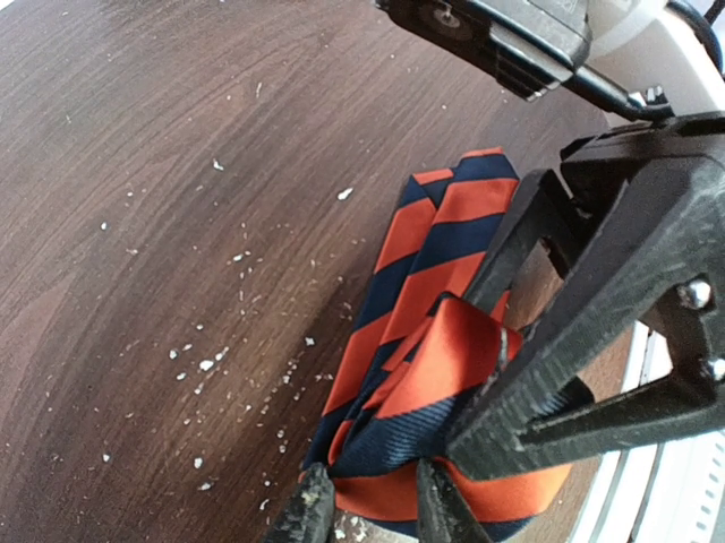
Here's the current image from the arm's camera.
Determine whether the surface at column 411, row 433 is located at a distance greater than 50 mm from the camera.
Yes.
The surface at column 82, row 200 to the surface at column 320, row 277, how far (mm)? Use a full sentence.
distance from the surface at column 82, row 200 to the surface at column 320, row 277 is roughly 137 mm
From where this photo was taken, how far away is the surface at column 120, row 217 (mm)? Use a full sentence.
The depth of the surface at column 120, row 217 is 159 mm.
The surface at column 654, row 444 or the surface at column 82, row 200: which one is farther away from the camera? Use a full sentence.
Depth comparison of the surface at column 654, row 444 and the surface at column 82, row 200: the farther is the surface at column 82, row 200.
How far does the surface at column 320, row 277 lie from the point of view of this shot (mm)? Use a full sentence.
The camera depth at the surface at column 320, row 277 is 167 mm.
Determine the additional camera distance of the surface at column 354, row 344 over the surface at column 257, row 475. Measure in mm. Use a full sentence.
The range offset of the surface at column 354, row 344 beyond the surface at column 257, row 475 is 24 mm.
